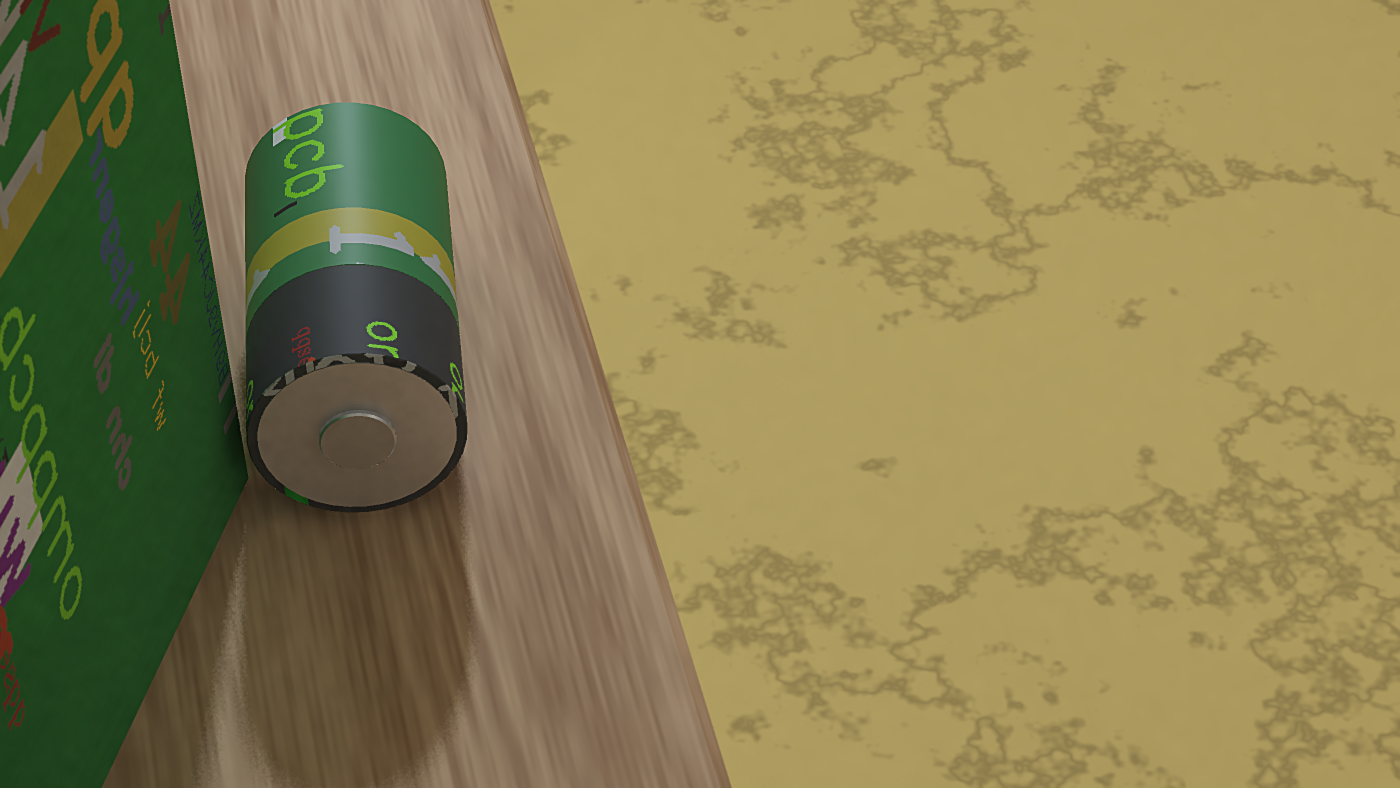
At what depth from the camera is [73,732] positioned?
40.2 centimetres

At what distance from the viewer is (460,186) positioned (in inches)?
20.20

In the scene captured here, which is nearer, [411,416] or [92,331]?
[92,331]

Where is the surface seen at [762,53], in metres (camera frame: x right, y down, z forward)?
(0.038, -0.209, 1.820)

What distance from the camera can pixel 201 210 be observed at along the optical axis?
1.386ft

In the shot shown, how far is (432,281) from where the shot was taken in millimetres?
455

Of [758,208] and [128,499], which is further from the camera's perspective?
[758,208]

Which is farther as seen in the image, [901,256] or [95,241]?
[901,256]

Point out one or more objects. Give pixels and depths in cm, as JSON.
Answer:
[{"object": "battery", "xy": [351, 311], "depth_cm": 44.0}]

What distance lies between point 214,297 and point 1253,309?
1.268m

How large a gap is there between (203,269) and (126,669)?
0.191 ft

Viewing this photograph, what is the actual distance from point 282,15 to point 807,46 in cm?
129.1

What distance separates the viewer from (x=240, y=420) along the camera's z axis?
471 millimetres

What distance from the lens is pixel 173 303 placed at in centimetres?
41.7

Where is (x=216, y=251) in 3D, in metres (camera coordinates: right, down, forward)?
(-0.082, -0.024, 0.501)

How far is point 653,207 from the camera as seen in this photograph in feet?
5.624

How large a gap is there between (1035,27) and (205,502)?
1.443m

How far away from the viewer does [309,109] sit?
0.477 m
